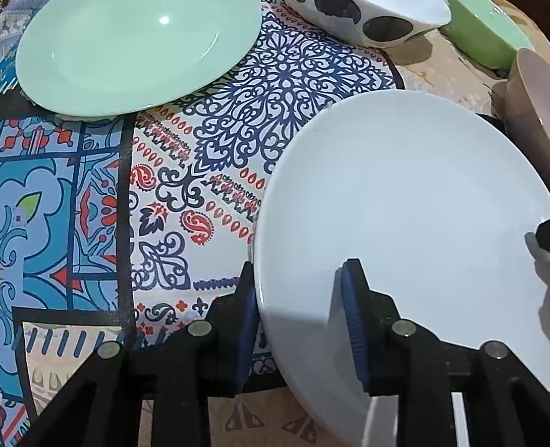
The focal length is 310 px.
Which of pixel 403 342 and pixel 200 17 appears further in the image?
pixel 200 17

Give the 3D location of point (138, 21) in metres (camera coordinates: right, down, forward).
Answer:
(-0.106, -0.144, 0.177)

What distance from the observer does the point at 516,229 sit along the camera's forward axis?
0.483 feet

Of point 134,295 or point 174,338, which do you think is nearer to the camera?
point 174,338

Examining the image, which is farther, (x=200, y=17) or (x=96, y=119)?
(x=200, y=17)

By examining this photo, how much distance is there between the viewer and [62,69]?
151mm

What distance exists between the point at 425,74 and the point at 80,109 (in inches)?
8.87

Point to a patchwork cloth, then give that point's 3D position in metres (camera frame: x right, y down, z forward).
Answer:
(53, 177), at (-0.121, -0.021, 0.136)

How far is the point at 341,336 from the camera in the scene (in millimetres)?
109

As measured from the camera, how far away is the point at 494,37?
0.188 m

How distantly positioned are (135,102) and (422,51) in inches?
8.43

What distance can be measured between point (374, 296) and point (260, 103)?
0.392 ft

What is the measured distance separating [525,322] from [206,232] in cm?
18.0

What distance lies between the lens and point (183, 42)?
0.582 feet

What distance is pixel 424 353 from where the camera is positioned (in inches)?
2.56

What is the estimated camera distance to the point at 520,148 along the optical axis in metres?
0.174

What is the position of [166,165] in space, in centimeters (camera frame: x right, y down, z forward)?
(-5.6, -2.8, 15.0)

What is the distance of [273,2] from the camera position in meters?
0.195
